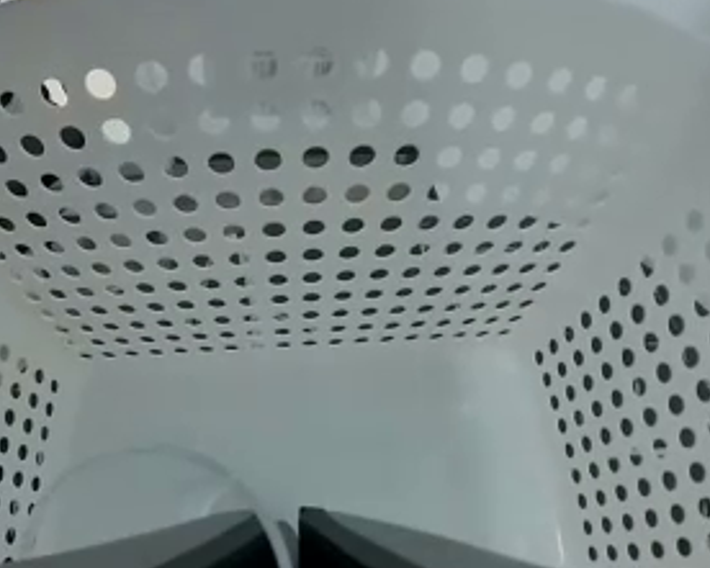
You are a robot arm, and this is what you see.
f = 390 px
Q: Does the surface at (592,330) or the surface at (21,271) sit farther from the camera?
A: The surface at (592,330)
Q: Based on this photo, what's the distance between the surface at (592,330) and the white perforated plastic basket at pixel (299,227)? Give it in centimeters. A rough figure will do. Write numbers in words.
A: Sixteen centimetres
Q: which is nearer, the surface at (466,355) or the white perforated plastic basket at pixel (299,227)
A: The white perforated plastic basket at pixel (299,227)
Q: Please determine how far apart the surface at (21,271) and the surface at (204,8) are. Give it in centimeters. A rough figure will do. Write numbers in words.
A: Fourteen centimetres
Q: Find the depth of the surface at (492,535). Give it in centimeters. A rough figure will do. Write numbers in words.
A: Twenty centimetres
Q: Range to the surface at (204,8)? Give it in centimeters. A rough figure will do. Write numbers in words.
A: Nine centimetres
